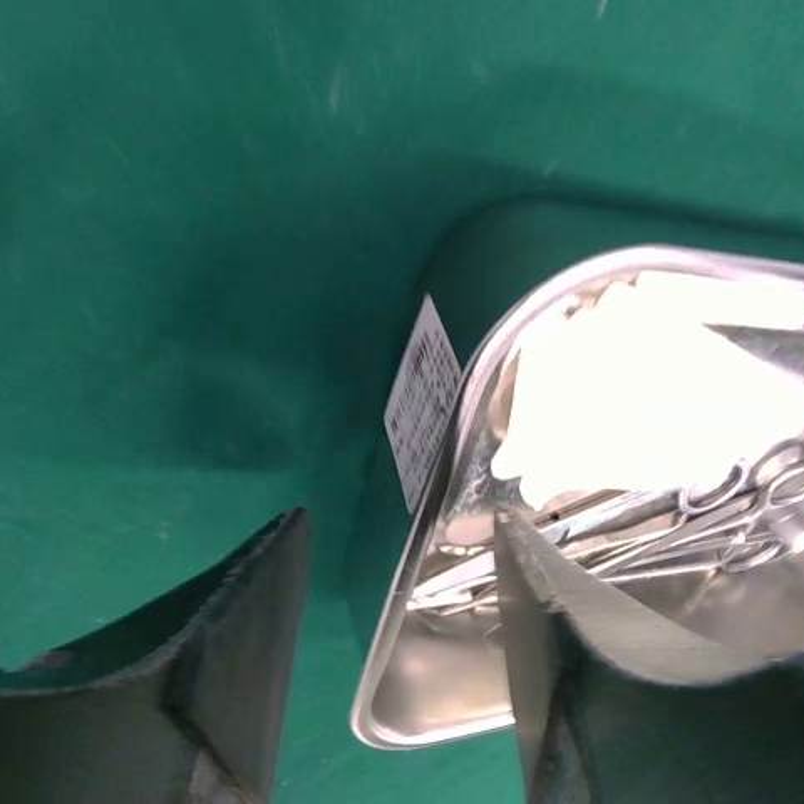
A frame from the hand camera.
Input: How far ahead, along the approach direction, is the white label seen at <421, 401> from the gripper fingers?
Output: Approx. 1.4 cm.
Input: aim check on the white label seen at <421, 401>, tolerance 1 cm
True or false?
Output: False.
